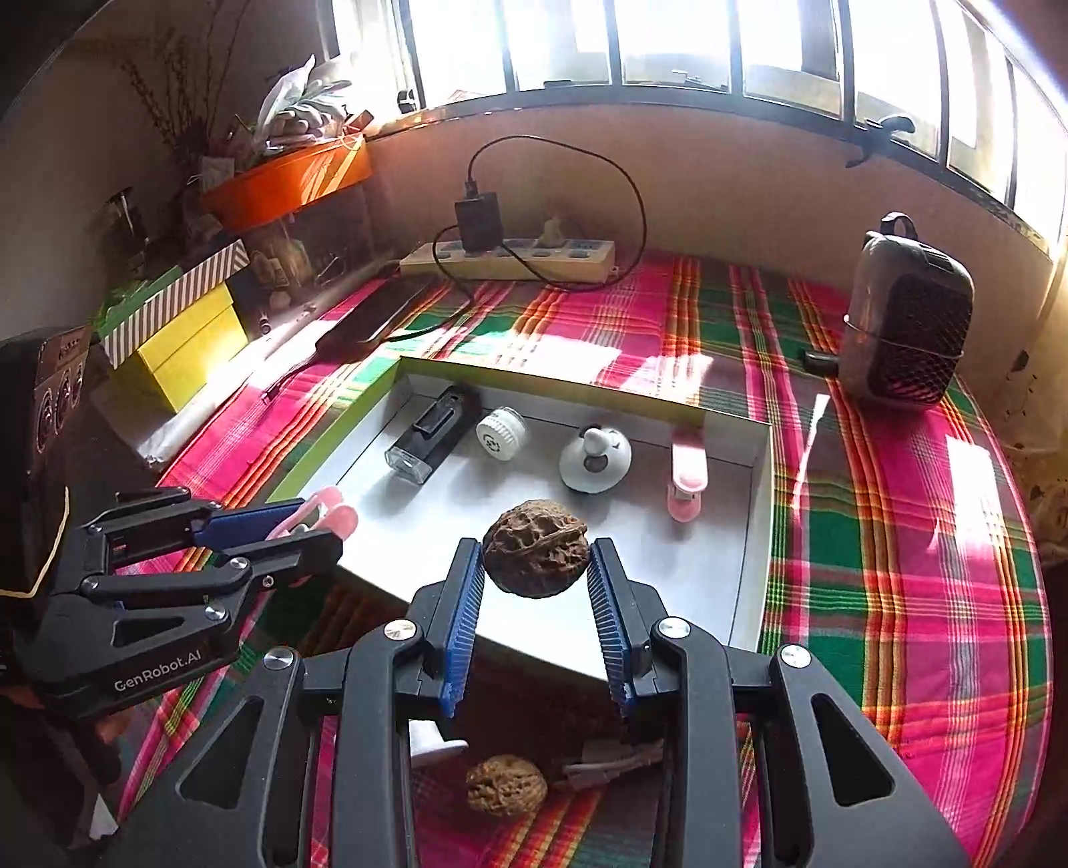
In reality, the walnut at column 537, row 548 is 3.0 cm wide.
